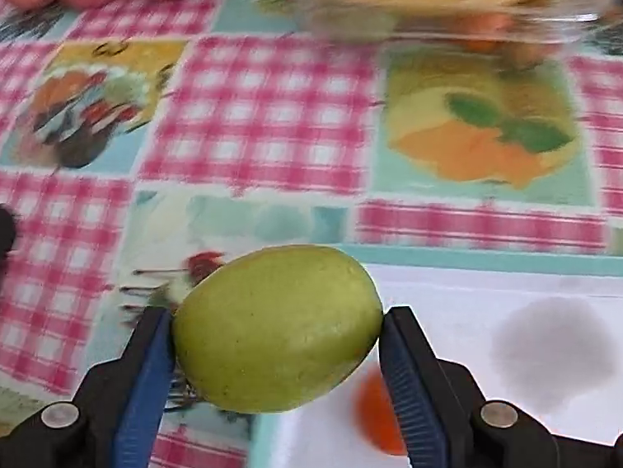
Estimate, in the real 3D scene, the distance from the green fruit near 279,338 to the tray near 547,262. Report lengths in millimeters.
134 millimeters
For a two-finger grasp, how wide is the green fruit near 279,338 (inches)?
1.9 inches
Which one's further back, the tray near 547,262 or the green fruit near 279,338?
The tray
